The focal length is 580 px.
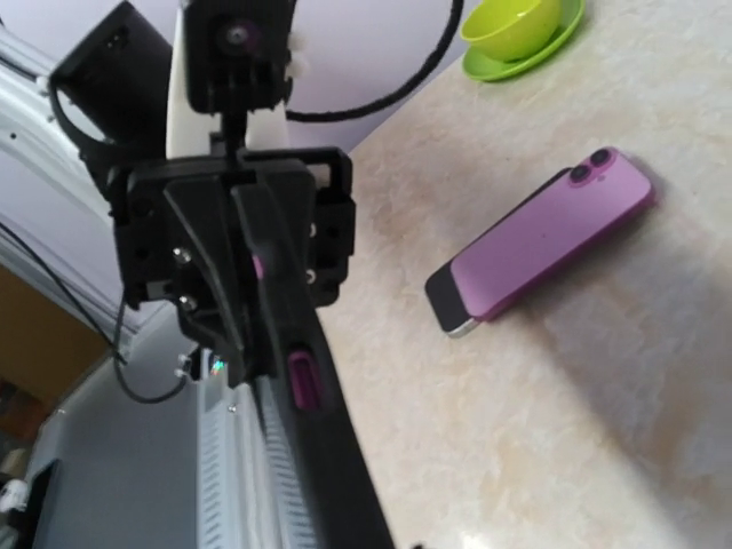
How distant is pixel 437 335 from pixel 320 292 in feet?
0.597

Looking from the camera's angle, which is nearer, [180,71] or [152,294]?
[180,71]

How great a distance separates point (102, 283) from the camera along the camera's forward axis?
79.7cm

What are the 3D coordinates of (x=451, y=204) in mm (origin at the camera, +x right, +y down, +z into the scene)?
(80, -62, 509)

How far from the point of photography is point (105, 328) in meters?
0.825

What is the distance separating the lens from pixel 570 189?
38.7cm

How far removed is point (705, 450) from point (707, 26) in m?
0.359

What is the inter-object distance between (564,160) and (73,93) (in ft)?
1.151

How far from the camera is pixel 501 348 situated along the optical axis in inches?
14.54

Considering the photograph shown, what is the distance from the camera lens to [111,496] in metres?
0.578

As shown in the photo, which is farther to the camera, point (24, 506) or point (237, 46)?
point (24, 506)

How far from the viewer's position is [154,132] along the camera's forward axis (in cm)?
27.1

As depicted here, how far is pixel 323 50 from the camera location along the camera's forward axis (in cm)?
70.2

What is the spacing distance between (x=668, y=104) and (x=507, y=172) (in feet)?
0.466

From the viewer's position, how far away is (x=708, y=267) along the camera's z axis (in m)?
0.299

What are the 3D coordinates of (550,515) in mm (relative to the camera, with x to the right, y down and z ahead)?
(97, 122, 276)

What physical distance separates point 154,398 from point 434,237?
37.4cm

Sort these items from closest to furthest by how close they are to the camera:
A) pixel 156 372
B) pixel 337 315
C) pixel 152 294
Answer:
pixel 152 294
pixel 337 315
pixel 156 372

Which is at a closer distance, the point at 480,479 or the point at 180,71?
the point at 180,71

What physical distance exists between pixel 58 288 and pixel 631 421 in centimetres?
73.9

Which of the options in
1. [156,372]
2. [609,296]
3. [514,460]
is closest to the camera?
[514,460]

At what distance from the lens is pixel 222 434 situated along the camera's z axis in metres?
0.515

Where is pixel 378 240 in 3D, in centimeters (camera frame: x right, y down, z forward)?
(1.7, -3.2, 55.4)
